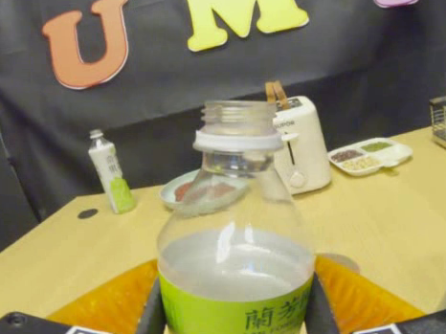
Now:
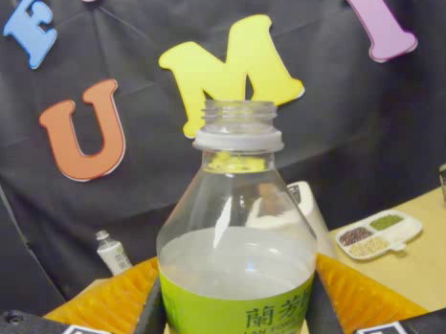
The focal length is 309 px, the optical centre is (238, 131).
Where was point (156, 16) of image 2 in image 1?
out of view
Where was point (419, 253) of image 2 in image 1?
[409, 174]
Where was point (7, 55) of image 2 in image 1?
out of view
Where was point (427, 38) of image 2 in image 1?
out of view
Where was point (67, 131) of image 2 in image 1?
[70, 40]
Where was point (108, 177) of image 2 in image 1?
[105, 85]
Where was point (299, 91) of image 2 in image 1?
[303, 20]
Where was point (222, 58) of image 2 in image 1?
out of view
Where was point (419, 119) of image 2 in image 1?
[411, 64]
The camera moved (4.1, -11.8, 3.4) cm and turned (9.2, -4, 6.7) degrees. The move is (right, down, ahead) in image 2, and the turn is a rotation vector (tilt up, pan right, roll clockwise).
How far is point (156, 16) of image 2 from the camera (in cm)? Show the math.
In image 1: out of view, so can't triangulate
Depth by eye ≈ 81.2 cm
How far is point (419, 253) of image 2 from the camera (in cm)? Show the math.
In image 1: (409, 174)
Lens distortion: too large to triangulate
Depth by eye ≈ 43.3 cm
